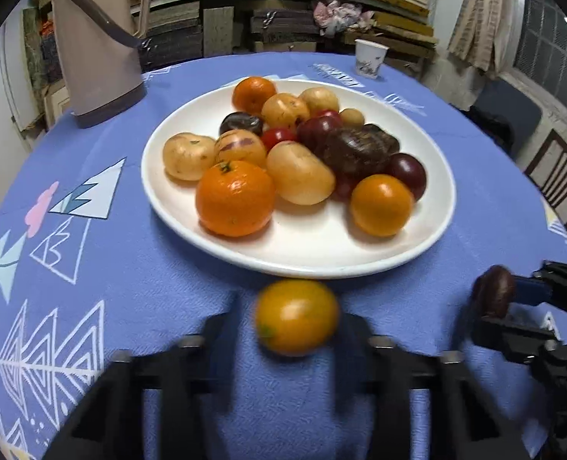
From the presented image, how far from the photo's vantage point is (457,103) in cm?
111.2

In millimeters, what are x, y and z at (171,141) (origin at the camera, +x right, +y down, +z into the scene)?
(-81, -64, 149)

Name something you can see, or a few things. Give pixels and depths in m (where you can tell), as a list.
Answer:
- paper cup [369, 57]: 0.377 m
- chair [560, 186]
- white plate [433, 221]: 0.136 m
- beige thermos jug [93, 51]
- dark brown fruit [493, 291]
- small yellow-orange fruit [297, 316]: 0.092 m

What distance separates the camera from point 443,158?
17.2 cm

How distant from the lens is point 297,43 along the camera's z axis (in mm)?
1036

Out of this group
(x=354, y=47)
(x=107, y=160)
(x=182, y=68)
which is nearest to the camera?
(x=107, y=160)

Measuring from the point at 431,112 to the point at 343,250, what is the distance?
14.70 inches

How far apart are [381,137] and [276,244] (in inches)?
5.53

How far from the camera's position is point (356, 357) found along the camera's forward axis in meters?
0.071

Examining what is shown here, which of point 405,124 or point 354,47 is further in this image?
point 354,47

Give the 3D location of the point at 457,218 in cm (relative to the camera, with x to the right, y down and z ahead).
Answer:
(15.8, -1.2, 17.3)

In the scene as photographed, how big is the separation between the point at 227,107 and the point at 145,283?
19.8 cm

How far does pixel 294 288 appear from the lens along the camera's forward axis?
3.90 inches

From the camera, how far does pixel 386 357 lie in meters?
0.066

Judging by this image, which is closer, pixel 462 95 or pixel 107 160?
pixel 107 160

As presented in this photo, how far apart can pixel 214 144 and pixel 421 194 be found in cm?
15.4

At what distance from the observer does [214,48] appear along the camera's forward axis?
3.237ft

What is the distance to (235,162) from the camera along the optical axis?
12.6 centimetres
